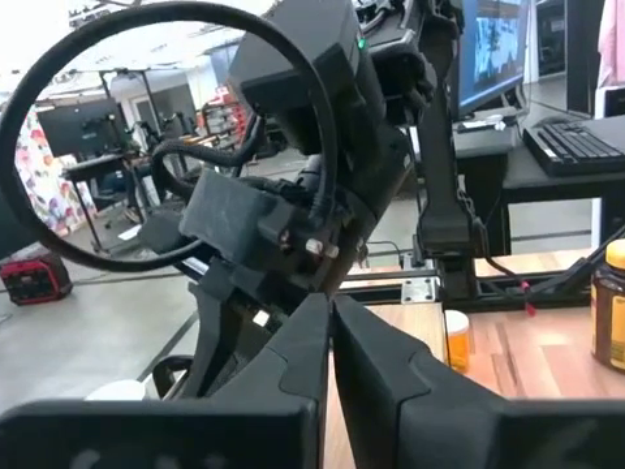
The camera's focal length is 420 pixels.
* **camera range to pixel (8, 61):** 422.5 centimeters
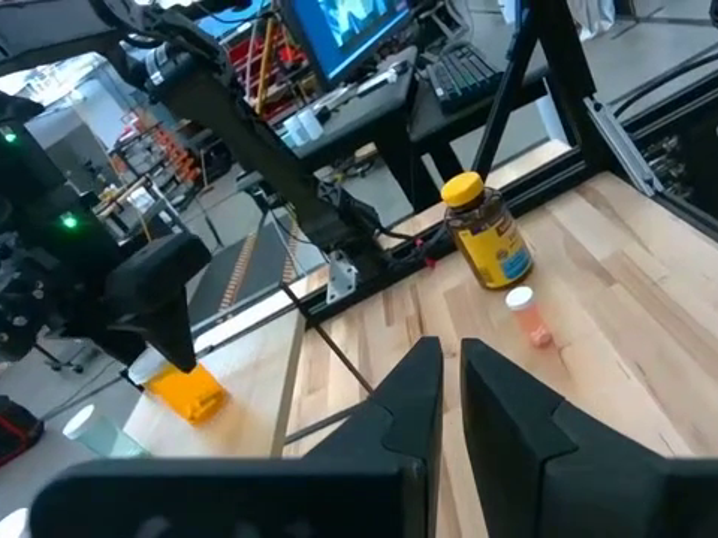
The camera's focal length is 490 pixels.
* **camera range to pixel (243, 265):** 365.1 centimeters
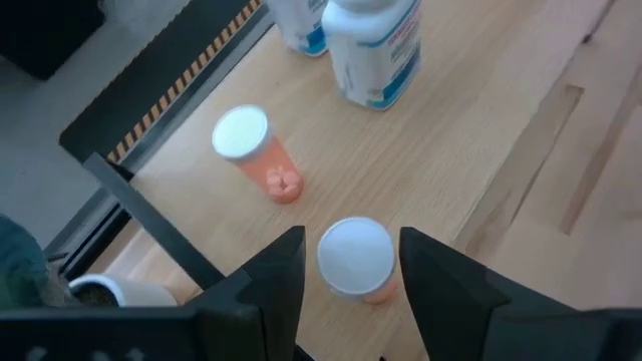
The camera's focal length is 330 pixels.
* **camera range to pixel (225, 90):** 23.5 centimeters
